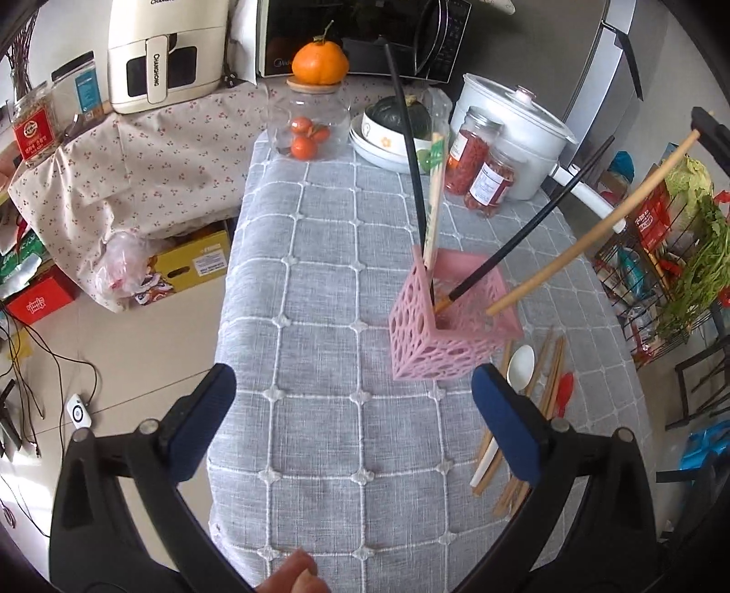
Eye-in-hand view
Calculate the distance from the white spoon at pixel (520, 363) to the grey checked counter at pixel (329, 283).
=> Looks like 22.5 centimeters.
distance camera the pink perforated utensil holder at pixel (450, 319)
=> Depth: 26.8 centimeters.
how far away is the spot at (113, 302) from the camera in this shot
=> It's about 46.7 centimeters away.
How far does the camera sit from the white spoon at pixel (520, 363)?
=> The camera is 25.6 centimeters from the white spoon at pixel (520, 363).
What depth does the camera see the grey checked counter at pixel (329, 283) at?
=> Close to 28.7 centimeters.
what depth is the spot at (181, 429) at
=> I'd say 6.3 centimeters.
